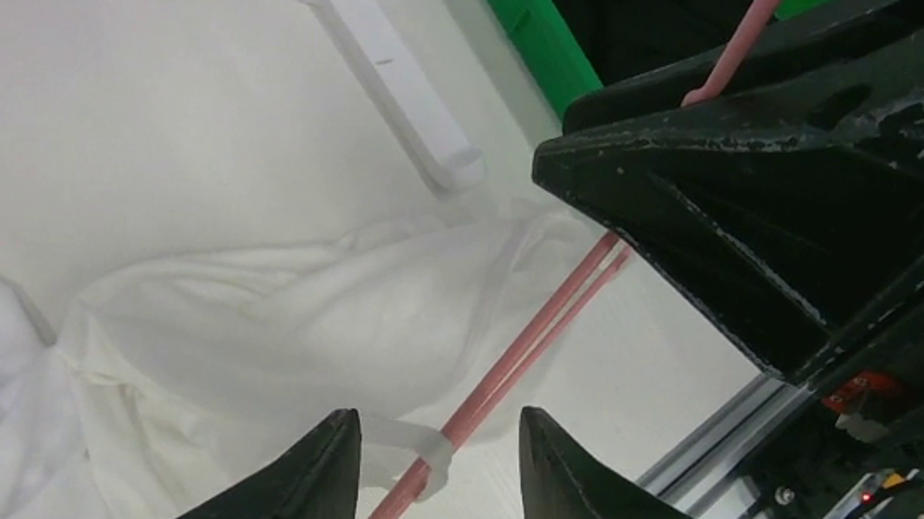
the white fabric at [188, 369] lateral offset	14.5 cm to the left
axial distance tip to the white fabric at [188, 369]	14.9 cm
